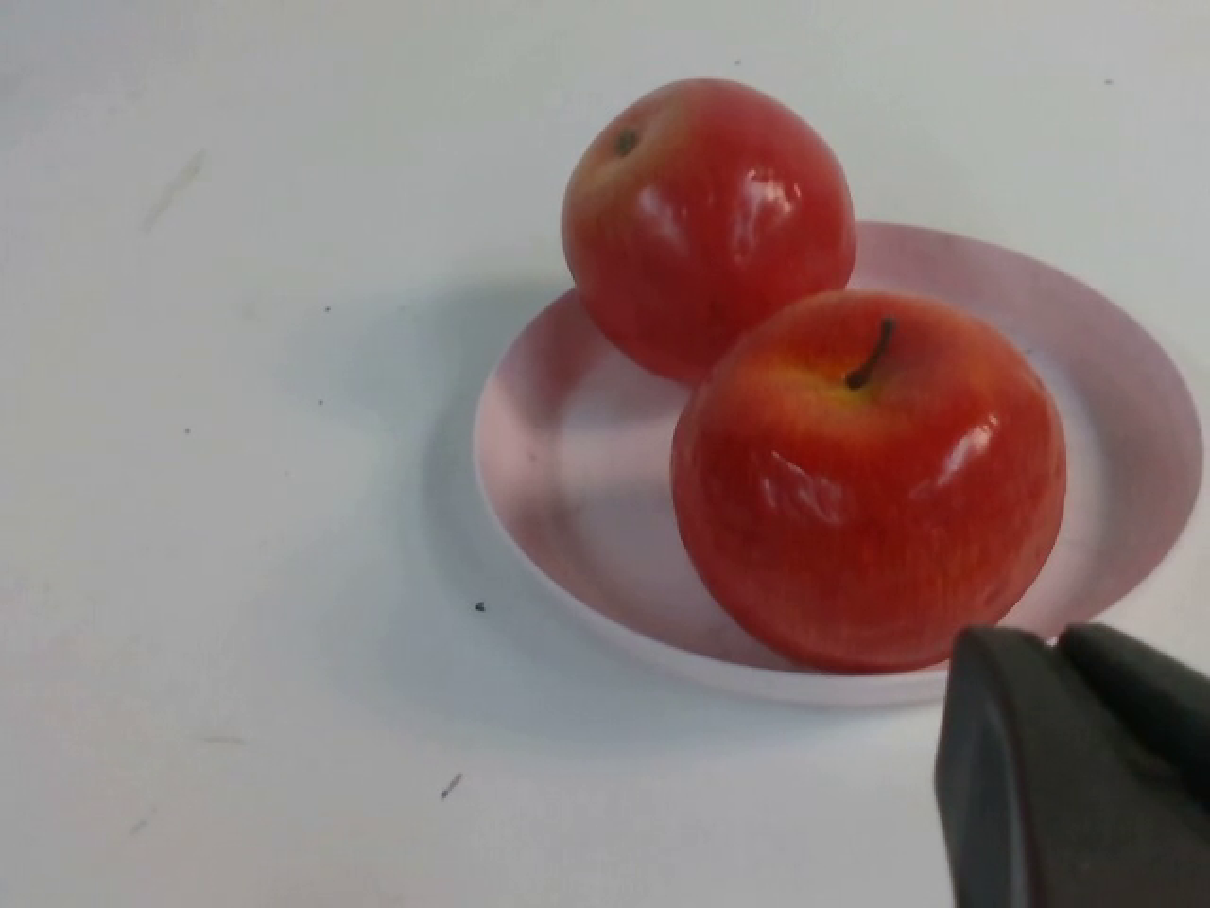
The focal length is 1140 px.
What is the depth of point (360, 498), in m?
0.321
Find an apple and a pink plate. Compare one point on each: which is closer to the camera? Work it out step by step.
Apple: pixel (872, 454), depth ≈ 23.2 cm
Pink plate: pixel (573, 424), depth ≈ 32.7 cm
Compare the depths: 23.2 < 32.7
Closer to the camera: apple
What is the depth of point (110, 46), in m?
0.571
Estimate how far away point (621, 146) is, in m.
0.300
